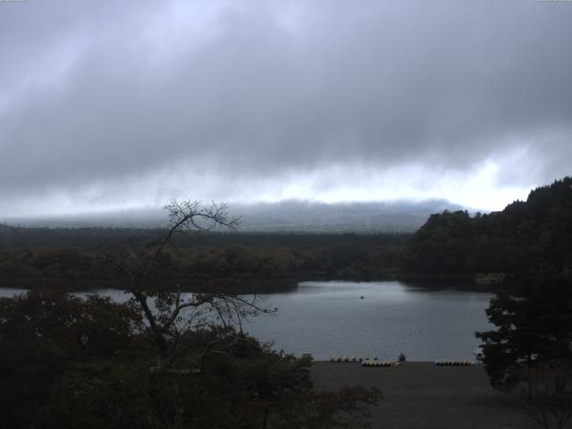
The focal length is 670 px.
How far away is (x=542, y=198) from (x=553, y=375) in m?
62.4

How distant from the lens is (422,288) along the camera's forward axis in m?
62.4

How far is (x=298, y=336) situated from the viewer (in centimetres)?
3300

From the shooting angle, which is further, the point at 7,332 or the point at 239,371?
the point at 7,332

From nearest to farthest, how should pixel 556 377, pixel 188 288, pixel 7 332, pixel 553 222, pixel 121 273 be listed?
pixel 121 273, pixel 188 288, pixel 7 332, pixel 556 377, pixel 553 222

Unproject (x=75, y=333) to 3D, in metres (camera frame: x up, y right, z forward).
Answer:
(-1.82, -3.22, 10.30)

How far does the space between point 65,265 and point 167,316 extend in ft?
114

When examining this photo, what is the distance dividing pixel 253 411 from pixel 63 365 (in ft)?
11.0

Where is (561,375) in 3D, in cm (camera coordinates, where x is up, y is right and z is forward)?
(-319, 546, 1333)

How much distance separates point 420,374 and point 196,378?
1623 cm

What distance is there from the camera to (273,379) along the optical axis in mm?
9297

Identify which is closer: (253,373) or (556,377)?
(253,373)

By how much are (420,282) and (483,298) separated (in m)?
18.7

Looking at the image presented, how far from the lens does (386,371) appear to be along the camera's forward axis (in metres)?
21.9

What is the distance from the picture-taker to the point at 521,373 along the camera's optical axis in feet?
43.5

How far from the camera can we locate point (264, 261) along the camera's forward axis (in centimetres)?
6500

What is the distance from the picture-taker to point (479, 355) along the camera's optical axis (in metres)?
19.5

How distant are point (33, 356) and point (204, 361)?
3.72m

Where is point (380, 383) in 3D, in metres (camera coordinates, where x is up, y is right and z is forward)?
(-4.96, 2.76, 19.73)

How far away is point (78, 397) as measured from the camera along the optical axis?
593cm

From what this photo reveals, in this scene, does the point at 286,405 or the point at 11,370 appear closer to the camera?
the point at 286,405

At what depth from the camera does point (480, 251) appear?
6994 cm

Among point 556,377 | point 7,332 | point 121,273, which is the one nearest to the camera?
point 121,273
